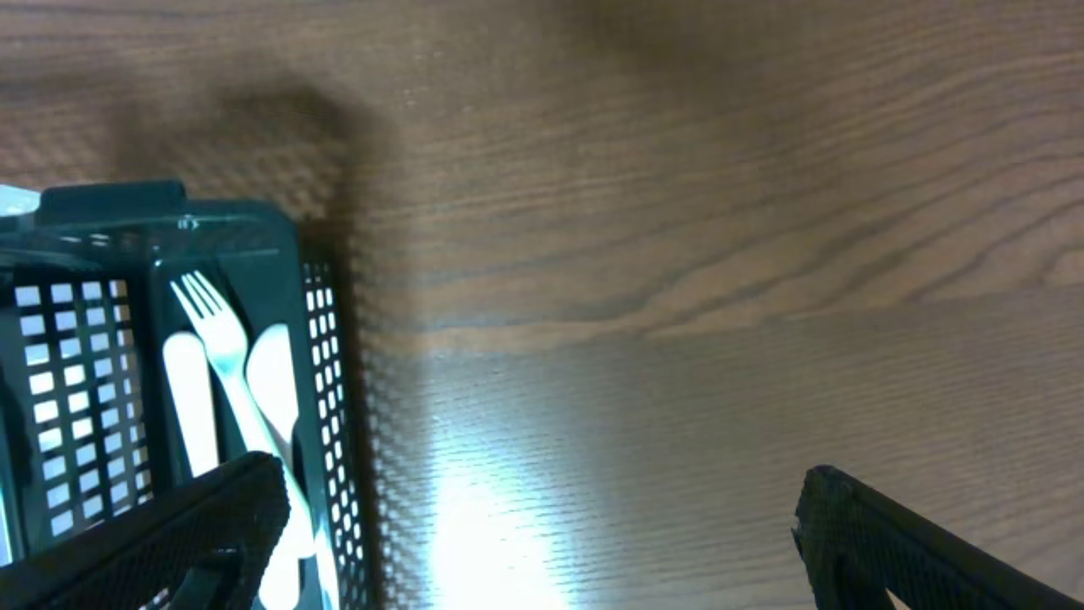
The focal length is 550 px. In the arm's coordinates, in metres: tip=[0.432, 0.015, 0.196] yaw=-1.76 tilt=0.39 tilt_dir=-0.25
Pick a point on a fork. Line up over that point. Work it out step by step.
Fork: pixel (212, 316)
Where the gripper would land: (529, 351)
Gap right in the picture: about -0.167 m
Gap up in the picture: about 0.020 m
Picture right, in the arm's axes = (cos(yaw), sin(yaw)) = (cos(-1.76), sin(-1.76)) = (-0.188, -0.982)
Picture up, in the arm's axes = (-sin(yaw), cos(yaw)) = (0.982, -0.188)
Move = gap right * picture right + gap up * picture up = -0.167 * (-0.188, -0.982) + 0.020 * (0.982, -0.188) = (0.051, 0.160) m
New position = tip + move = (0.432, 0.015) + (0.051, 0.160) = (0.483, 0.175) m
Distance to move = sqrt(0.051^2 + 0.160^2) = 0.168 m
Lined up already (within 0.02 m)? 0.168 >= 0.02, so no
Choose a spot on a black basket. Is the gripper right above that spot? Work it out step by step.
Black basket: pixel (95, 253)
Where the gripper would land: (529, 351)
Gap right in the picture: about -0.199 m
Gap up in the picture: about 0.051 m
Picture right, in the arm's axes = (cos(yaw), sin(yaw)) = (cos(-1.76), sin(-1.76)) = (-0.188, -0.982)
Picture up, in the arm's axes = (-sin(yaw), cos(yaw)) = (0.982, -0.188)
Move = gap right * picture right + gap up * picture up = -0.199 * (-0.188, -0.982) + 0.051 * (0.982, -0.188) = (0.087, 0.186) m
New position = tip + move = (0.432, 0.015) + (0.087, 0.186) = (0.519, 0.201) m
Distance to move = sqrt(0.087^2 + 0.186^2) = 0.205 m
Lined up (within 0.02 m)? 0.205 >= 0.02, so no
